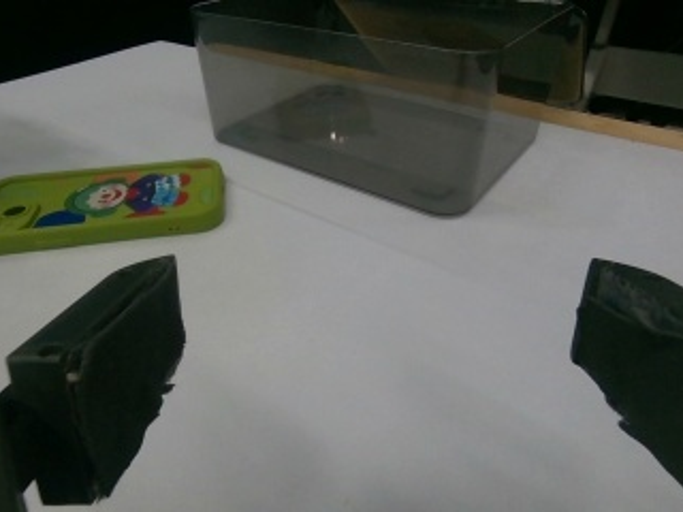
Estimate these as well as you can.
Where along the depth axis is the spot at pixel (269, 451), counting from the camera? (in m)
0.169 metres
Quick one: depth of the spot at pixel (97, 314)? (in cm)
6.6 centimetres
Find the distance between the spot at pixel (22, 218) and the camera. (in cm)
26.8 centimetres
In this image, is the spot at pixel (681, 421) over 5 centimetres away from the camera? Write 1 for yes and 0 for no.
1
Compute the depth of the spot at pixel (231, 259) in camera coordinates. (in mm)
257 millimetres
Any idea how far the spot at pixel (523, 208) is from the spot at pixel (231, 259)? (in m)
0.183 metres
